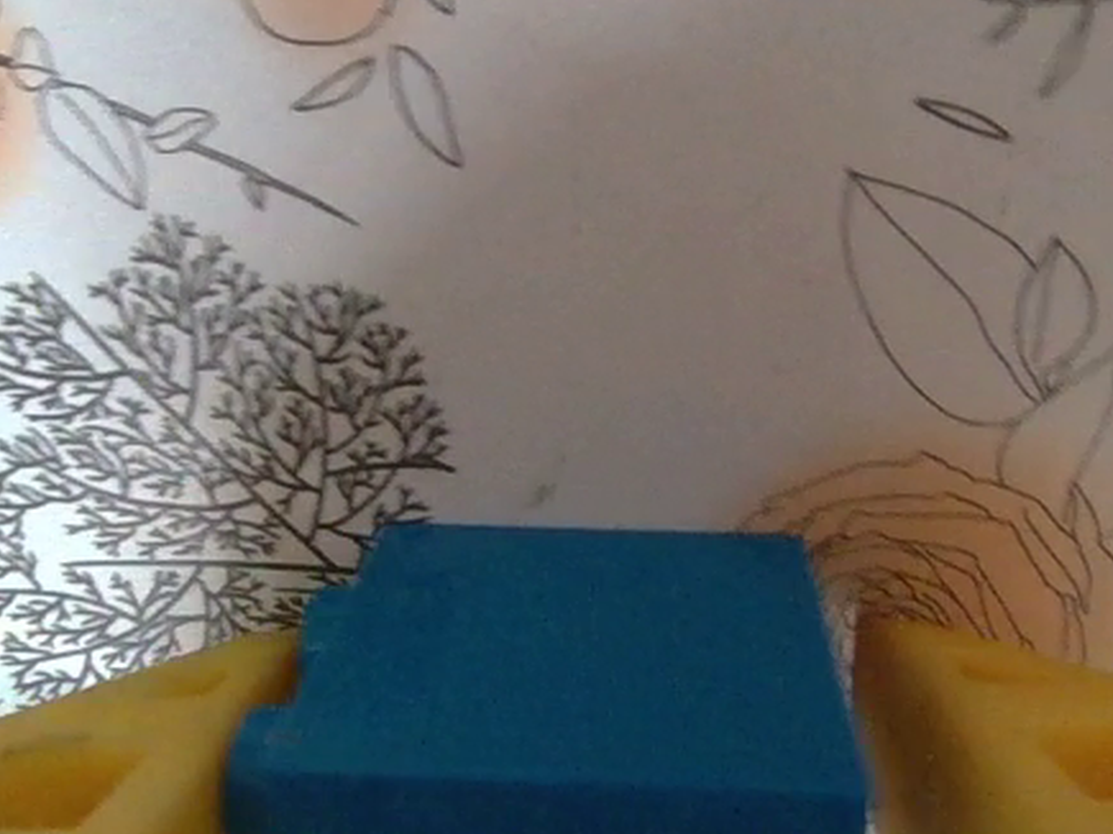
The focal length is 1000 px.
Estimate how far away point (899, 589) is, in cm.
9.0
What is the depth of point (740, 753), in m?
0.067
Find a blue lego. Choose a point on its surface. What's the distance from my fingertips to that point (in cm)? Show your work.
Where the fingertips would meet: pixel (588, 674), depth ≈ 9.3 cm
Blue lego: pixel (556, 704), depth ≈ 7.2 cm
Forward = object depth − fingertip depth = 7.2 − 9.3 = -2.1 cm
Right of the fingertips ≈ -0.3 cm
Down from the fingertips ≈ -0.6 cm
Distance = √(forward² + right² + down²) = √((-2.1)² + (-0.3)² + (-0.6)²) = 2.2 cm
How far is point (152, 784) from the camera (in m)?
0.064
